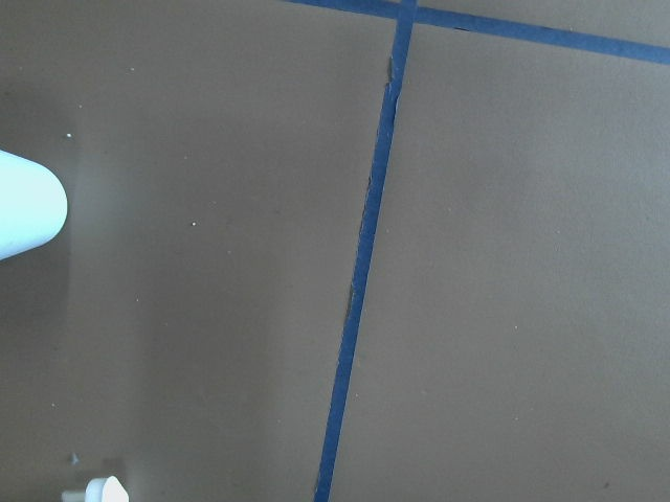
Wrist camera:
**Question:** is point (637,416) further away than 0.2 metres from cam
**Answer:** Yes.

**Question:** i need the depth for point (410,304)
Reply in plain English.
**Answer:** 0.325 metres.

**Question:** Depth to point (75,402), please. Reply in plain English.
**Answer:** Depth: 0.337 metres.

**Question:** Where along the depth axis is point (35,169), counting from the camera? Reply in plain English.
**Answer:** Maybe 0.300 metres.

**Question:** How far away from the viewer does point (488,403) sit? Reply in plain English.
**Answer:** Point (488,403) sits about 0.330 metres away.

